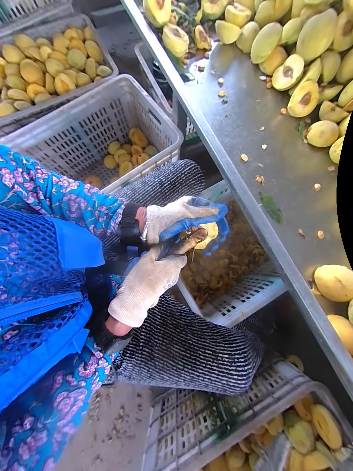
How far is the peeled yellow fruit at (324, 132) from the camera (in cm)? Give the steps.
Endpoints: (306, 136), (338, 135)
Actual size: about 7.8 cm
Apparent size = sqrt((338 - 306)^2 + (136 - 135)^2) = 32 px
Focal length: about 160 px
Depth = focal length * actual size / apparent size = 160 * 7.8 / 32 = 39.0 cm
